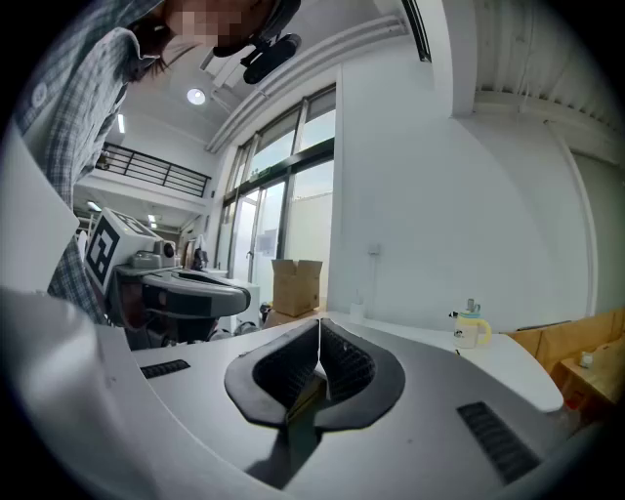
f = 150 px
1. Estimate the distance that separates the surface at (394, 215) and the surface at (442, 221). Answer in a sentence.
It comes to 0.340 m.
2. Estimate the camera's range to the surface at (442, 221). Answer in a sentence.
It's roughly 0.786 m from the lens.
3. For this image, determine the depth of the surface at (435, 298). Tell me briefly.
0.764 m or so.
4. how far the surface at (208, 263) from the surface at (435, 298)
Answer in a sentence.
I'd say 4.442 m.
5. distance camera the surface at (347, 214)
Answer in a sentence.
Its depth is about 1.203 m.
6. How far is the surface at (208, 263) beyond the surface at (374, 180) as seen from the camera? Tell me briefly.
Roughly 2.270 m farther from the camera.
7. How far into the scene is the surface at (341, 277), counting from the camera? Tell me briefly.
Close to 1.160 m.
